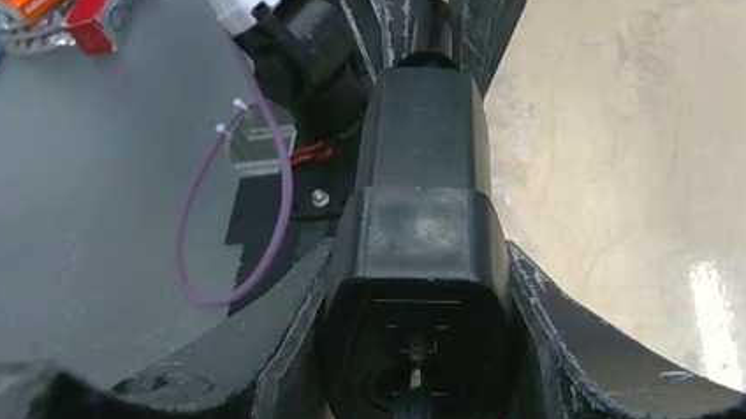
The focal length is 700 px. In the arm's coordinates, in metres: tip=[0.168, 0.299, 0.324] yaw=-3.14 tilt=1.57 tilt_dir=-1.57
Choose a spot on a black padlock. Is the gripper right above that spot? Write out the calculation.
Black padlock: at (423, 159)
Spot straight below the gripper: (420, 252)
Gap right in the image: about 0.012 m
Gap up in the image: about -0.014 m, ignoring height (the point only appears above the landing spot because of the viewpoint)
Image right, in the arm's axes = (cos(yaw), sin(yaw)) = (cos(-3.14), sin(-3.14)) = (-1.000, -0.002)
Image up, in the arm's axes = (-sin(yaw), cos(yaw)) = (0.002, -1.000)
Move = gap right * image right + gap up * image up = 0.012 * (-1.000, -0.002) + (-0.014) * (0.002, -1.000) = (-0.012, 0.014) m
New position = tip + move = (0.168, 0.299) + (-0.012, 0.014) = (0.156, 0.313) m
Length of the move = sqrt((-0.012)^2 + 0.014^2) = 0.018 m
Lined up (within 0.02 m)? 0.018 < 0.02, so yes
